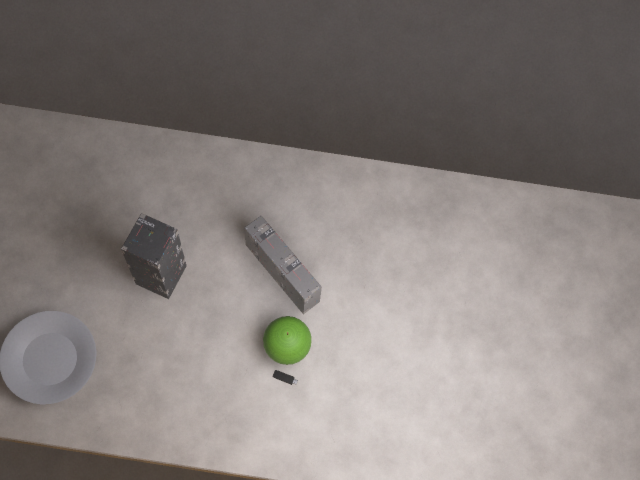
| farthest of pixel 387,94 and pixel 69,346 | Pixel 387,94 |
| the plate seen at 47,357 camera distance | 175 cm |
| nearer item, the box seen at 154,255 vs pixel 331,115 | The box seen at 154,255 |
